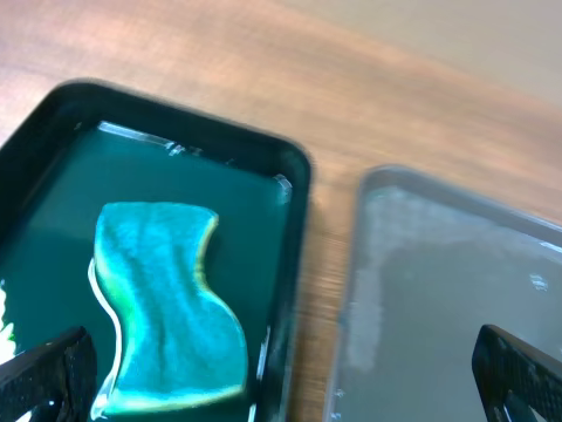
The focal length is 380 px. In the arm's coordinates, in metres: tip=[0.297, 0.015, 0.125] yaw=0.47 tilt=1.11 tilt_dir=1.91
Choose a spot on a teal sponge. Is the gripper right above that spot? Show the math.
Teal sponge: pixel (163, 298)
Spot straight below the gripper: below the picture
Gap right in the picture ≈ -0.038 m
Gap up in the picture ≈ 0.053 m
Picture right, in the arm's axes = (cos(yaw), sin(yaw)) = (cos(0.47), sin(0.47)) = (0.892, 0.453)
Picture up, in the arm's axes = (-sin(yaw), cos(yaw)) = (-0.453, 0.892)
Move = gap right × picture right + gap up × picture up = -0.038 × (0.892, 0.453) + 0.053 × (-0.453, 0.892) = (-0.058, 0.030) m
Target = tip + move = (0.297, 0.015) + (-0.058, 0.030) = (0.239, 0.045) m
Length of the move = √((-0.058)² + 0.030²) = 0.065 m
Lined up (within 0.02 m)? 0.065 ≥ 0.02, so no
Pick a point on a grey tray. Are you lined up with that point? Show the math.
Grey tray: pixel (495, 292)
Spot straight below the gripper: below the picture
Gap right in the picture ≈ 0.214 m
Gap up in the picture ≈ 0.102 m
Picture right, in the arm's axes = (cos(yaw), sin(yaw)) = (cos(0.47), sin(0.47)) = (0.892, 0.453)
Picture up, in the arm's axes = (-sin(yaw), cos(yaw)) = (-0.453, 0.892)
Move = gap right × picture right + gap up × picture up = 0.214 × (0.892, 0.453) + 0.102 × (-0.453, 0.892) = (0.145, 0.188) m
Target = tip + move = (0.297, 0.015) + (0.145, 0.188) = (0.442, 0.203) m
Length of the move = √(0.145² + 0.188²) = 0.237 m
Lined up (within 0.02 m)? 0.237 ≥ 0.02, so no
